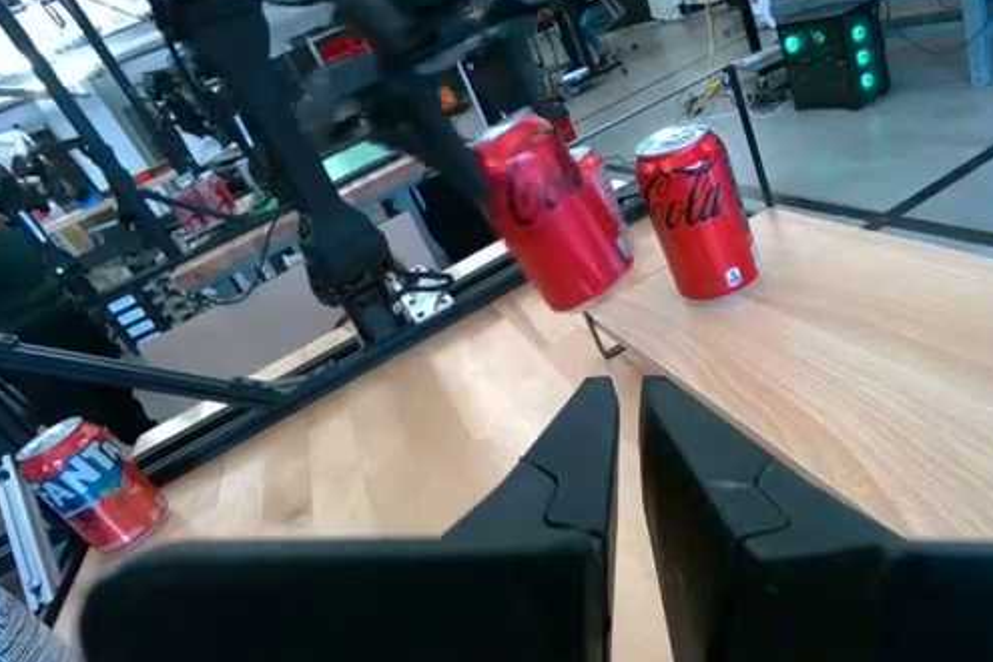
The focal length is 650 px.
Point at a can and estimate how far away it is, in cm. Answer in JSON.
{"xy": [554, 221], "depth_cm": 39.8}
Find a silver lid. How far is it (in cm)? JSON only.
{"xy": [675, 139], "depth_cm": 45.5}
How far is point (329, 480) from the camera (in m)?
0.56
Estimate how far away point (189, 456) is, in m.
0.70
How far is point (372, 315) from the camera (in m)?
0.74
